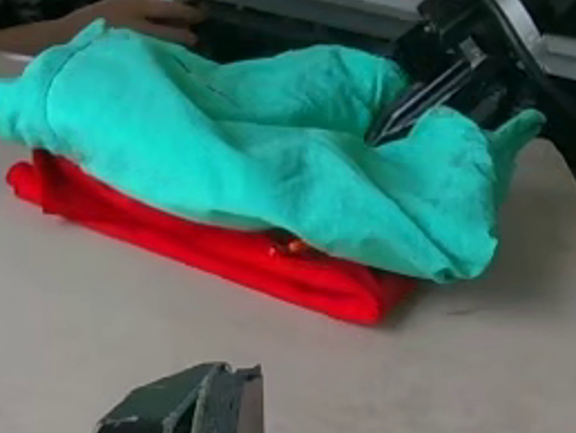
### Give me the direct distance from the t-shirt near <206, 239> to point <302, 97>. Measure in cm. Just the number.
9.9

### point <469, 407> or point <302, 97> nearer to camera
point <469, 407>

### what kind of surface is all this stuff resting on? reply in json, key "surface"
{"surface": "a plain light-coloured tabletop"}

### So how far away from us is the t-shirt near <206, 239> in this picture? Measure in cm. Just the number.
39.3

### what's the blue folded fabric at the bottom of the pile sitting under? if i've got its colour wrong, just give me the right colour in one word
red

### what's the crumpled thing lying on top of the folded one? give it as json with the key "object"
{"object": "a piece of cloth or clothing"}

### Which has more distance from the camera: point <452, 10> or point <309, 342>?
point <452, 10>

